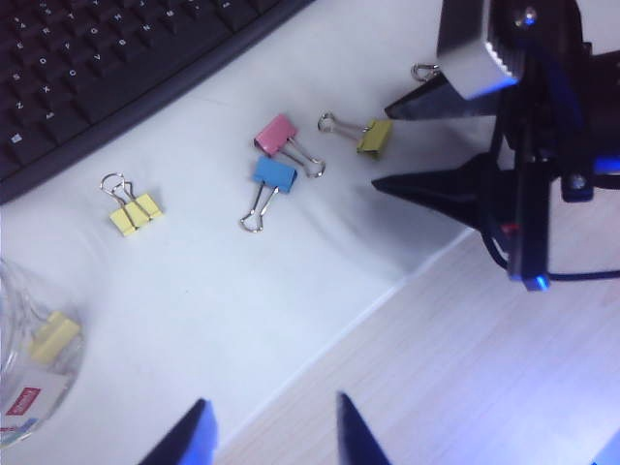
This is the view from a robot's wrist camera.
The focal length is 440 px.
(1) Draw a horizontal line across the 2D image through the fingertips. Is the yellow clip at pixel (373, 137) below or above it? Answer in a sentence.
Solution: In the 2D image, the yellow clip at pixel (373, 137) is above the fingertips.
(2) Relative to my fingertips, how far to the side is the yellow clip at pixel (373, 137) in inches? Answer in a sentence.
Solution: It's 1.7 inches to the right.
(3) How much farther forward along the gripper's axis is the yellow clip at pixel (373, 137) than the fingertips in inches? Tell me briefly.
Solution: 8.7 inches more.
